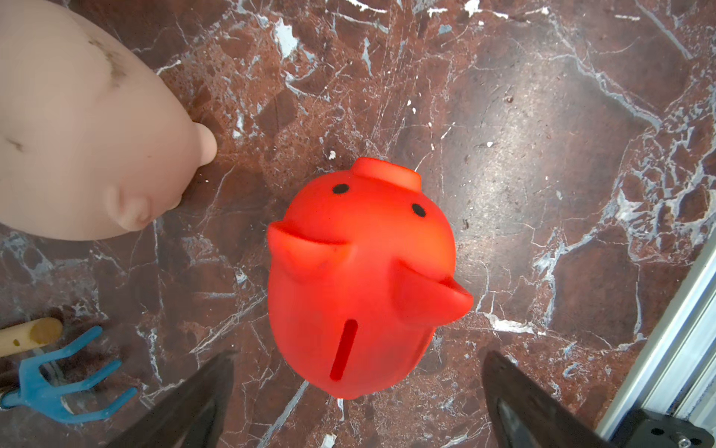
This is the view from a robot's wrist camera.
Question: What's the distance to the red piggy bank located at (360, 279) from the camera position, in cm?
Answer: 10.3

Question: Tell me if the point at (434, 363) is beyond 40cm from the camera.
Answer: no

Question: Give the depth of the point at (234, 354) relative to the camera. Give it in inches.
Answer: 9.1

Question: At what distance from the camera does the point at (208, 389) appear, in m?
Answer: 0.081

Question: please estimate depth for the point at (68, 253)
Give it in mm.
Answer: 217

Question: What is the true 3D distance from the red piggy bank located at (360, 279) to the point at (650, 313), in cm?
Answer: 26.2

